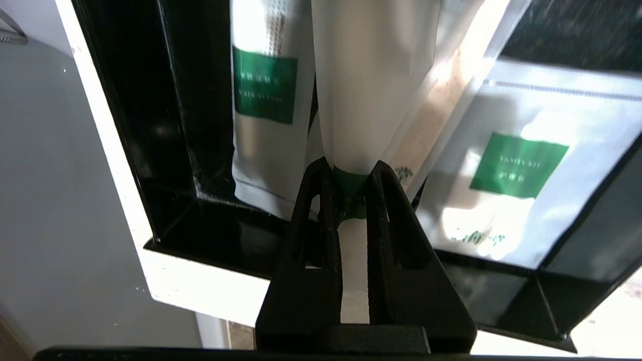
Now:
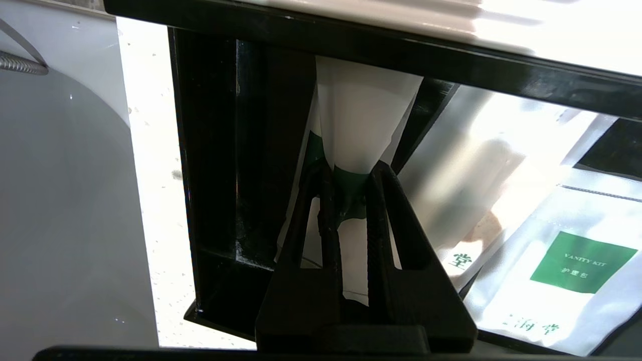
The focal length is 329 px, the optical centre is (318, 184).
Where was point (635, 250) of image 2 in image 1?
[567, 147]
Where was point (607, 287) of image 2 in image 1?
[546, 190]
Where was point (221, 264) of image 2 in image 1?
[177, 197]
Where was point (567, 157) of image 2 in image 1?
[489, 48]
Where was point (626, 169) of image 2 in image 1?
[551, 57]
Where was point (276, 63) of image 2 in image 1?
out of view
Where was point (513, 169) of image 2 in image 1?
[434, 65]
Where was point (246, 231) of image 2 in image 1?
[201, 166]
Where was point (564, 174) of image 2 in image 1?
[488, 69]
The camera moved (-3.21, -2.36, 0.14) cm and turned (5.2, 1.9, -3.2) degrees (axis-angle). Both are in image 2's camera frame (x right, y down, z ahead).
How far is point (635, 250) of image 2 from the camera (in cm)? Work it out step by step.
In image 1: (567, 147)
Lens distortion: small
Corrected for the turn = (567, 147) rotated by (-5.2, -1.9, 3.2) degrees = (550, 191)
Shift in x = 550 - 635 = -85 px
Pixels from centre = 550 - 318 = 232 px
Depth = (focal length * move right - pixels from centre * move ahead) / shift = (329 * (-3.21) - 232 * 0.14) / (-85) = (-1056.09 - 32.48) / (-85) = -1088.57 / (-85) = 12.8 cm
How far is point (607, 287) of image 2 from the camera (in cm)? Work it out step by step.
In image 1: (546, 190)
Lens distortion: small
Corrected for the turn = (546, 190) rotated by (-5.2, -1.9, 3.2) degrees = (530, 232)
Shift in x = 530 - 607 = -77 px
Pixels from centre = 530 - 318 = 212 px
Depth = (focal length * move right - pixels from centre * move ahead) / shift = (329 * (-3.21) - 212 * 0.14) / (-77) = (-1056.09 - 29.68) / (-77) = -1085.77 / (-77) = 14.1 cm
